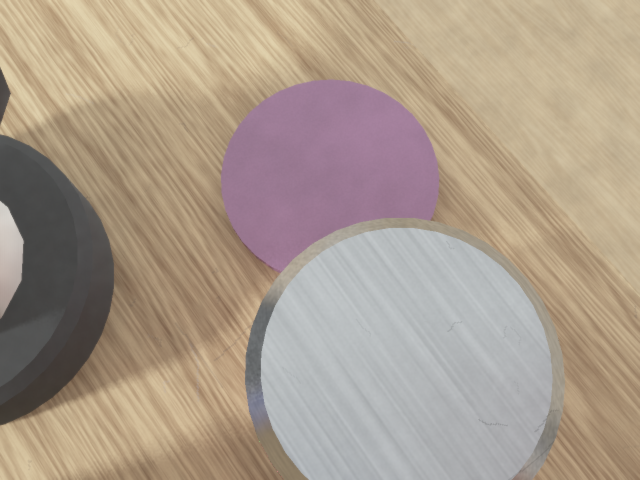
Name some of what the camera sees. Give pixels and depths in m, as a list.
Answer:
- coaster [324,167]: 0.296 m

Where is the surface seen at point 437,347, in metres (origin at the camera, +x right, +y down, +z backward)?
(0.027, 0.025, -0.168)

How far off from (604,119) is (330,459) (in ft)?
4.071

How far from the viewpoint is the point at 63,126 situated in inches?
12.08

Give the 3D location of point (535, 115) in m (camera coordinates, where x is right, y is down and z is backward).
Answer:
(0.374, -0.216, -1.275)

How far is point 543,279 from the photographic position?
0.285 m

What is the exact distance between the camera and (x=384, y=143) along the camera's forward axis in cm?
29.9

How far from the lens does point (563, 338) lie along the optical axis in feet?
0.913

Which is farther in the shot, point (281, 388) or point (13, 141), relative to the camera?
point (13, 141)

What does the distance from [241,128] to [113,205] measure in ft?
0.198

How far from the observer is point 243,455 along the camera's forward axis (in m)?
0.267

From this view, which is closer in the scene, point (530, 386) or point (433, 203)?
point (530, 386)

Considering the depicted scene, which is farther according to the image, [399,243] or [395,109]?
[395,109]

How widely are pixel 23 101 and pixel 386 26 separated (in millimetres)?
158

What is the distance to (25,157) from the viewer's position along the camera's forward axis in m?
0.265

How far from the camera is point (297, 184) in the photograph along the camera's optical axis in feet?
0.964

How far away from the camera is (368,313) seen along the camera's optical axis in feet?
0.558

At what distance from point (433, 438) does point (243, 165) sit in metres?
0.163
